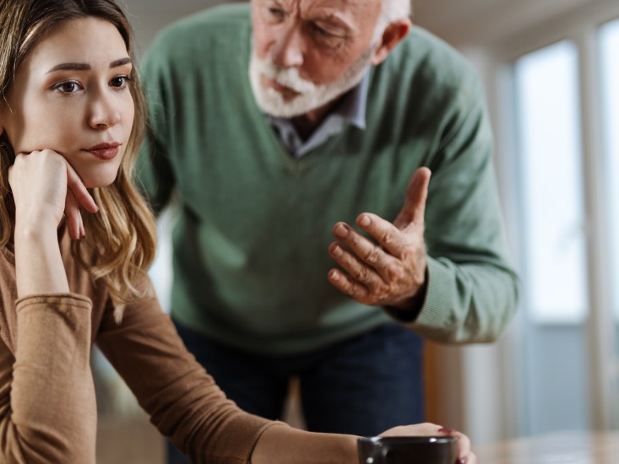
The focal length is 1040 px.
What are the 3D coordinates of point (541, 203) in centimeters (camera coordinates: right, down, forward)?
(109, -13, 500)

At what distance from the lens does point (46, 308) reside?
39.6 inches

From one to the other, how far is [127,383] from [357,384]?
579 millimetres

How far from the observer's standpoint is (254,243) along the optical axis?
177cm

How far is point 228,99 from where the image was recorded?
180 cm

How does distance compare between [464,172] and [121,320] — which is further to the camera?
[464,172]

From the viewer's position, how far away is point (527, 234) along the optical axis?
202 inches

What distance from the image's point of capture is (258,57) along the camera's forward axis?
1.66m

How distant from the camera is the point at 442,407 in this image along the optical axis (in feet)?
17.9

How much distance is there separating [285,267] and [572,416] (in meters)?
3.40

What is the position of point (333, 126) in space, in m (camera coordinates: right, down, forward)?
(0.04, -0.18, 1.74)

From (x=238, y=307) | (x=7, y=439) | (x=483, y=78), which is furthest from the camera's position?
(x=483, y=78)

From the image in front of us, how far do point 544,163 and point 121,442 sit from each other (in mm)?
2791

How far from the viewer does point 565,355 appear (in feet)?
16.1

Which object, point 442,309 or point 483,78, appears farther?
point 483,78

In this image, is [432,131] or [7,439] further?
[432,131]

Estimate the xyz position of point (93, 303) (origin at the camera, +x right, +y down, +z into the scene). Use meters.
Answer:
(-0.27, 0.09, 1.29)

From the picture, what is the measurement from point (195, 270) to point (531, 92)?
3565 millimetres

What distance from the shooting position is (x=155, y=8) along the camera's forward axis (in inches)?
219

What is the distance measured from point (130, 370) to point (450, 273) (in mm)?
500

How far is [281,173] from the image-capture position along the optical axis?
5.79ft

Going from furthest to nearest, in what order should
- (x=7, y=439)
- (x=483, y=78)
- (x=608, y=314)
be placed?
(x=483, y=78) → (x=608, y=314) → (x=7, y=439)

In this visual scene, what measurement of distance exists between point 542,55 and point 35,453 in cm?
439
